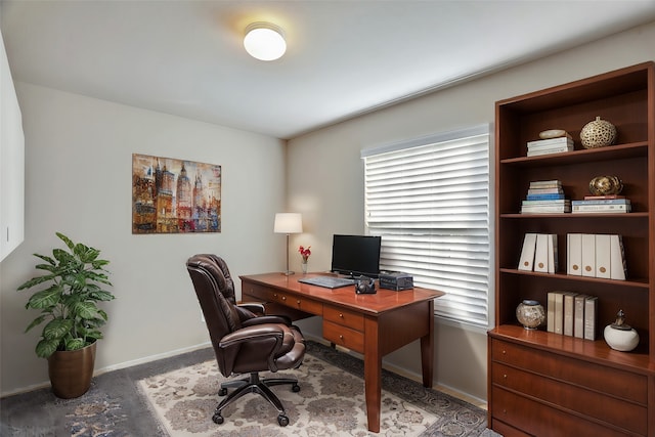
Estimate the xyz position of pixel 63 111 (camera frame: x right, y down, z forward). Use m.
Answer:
(-2.22, -0.90, 2.80)

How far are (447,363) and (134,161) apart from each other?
3306 mm

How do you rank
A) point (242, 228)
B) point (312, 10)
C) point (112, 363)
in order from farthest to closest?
point (242, 228) > point (112, 363) > point (312, 10)

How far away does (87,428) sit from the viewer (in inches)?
84.4

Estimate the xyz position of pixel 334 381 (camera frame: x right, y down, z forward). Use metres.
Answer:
(0.06, 1.36, 2.78)

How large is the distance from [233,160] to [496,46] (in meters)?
2.81

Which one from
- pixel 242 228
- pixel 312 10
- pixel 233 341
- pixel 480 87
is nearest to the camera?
pixel 312 10

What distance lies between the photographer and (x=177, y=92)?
9.21 ft

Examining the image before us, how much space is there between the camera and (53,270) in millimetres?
2520

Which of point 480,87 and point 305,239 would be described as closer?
point 480,87

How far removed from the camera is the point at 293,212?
167 inches

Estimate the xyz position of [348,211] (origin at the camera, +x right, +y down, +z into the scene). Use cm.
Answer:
(22, -8, 354)

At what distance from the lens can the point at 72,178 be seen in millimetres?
2844

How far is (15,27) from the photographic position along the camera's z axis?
1.91m

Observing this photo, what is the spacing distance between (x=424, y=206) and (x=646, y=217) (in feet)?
4.59

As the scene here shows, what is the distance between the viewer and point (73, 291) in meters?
2.57

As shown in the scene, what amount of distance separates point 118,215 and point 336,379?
8.06 feet

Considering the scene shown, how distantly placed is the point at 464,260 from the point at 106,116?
10.9 feet

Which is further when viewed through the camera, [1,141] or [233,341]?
[233,341]

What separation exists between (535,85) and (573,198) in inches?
31.2

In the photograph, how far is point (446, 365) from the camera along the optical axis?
267 cm

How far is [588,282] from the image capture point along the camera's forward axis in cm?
201

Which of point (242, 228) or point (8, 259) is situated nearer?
point (8, 259)
